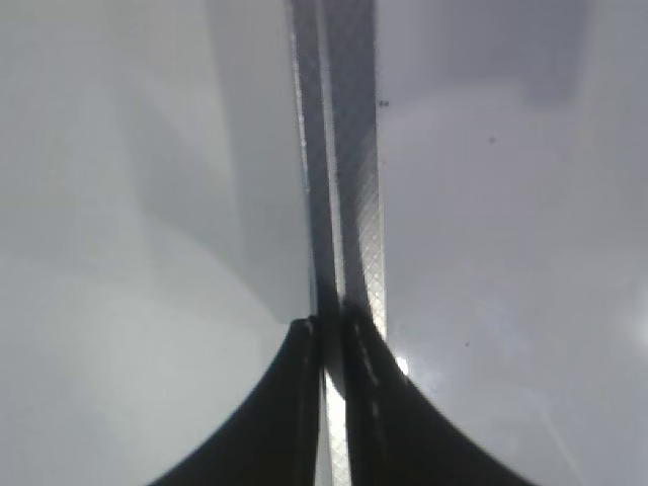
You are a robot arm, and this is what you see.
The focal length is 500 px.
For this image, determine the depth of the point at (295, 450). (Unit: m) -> 0.069 m.
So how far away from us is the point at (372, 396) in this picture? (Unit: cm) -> 8.4 cm.
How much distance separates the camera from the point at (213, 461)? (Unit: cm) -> 6.6 cm.
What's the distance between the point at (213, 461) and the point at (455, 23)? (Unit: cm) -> 8.6 cm.
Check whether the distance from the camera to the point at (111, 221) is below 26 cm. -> Yes.
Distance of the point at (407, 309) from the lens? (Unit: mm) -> 123 mm.
